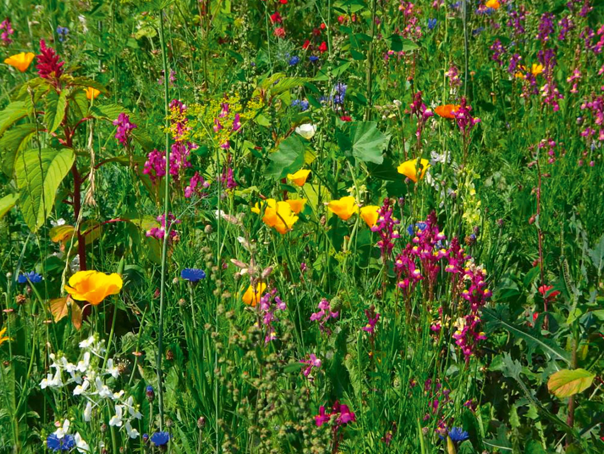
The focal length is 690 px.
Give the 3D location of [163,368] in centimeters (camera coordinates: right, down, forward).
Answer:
(-41, 42, 206)

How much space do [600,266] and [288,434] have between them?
4.40 ft

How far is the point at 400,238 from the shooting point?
2.43 m

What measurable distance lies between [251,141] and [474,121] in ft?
2.96

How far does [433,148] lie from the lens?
10.1ft

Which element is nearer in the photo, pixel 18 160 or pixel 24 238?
pixel 18 160

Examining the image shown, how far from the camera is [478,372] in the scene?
202 cm

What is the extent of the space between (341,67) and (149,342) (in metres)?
1.25

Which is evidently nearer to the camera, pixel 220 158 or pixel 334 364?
pixel 334 364

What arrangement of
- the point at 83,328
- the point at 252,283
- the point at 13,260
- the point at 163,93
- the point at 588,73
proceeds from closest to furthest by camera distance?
1. the point at 252,283
2. the point at 83,328
3. the point at 13,260
4. the point at 163,93
5. the point at 588,73

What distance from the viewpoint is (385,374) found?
169 cm

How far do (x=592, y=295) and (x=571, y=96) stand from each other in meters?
2.11

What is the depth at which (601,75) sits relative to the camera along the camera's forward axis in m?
3.88

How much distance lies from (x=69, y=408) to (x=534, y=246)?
175cm

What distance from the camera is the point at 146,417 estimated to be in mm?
1927

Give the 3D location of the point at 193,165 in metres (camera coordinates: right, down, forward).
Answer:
(-0.45, -0.26, 2.89)

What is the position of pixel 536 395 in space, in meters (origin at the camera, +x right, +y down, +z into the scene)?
(0.74, 0.53, 2.14)

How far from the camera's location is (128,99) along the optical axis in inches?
137

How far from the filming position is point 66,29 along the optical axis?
4.56 m

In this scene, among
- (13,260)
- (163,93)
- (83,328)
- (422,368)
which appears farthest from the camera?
(163,93)

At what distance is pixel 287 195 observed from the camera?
8.75 ft

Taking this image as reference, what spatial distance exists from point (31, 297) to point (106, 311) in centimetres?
24
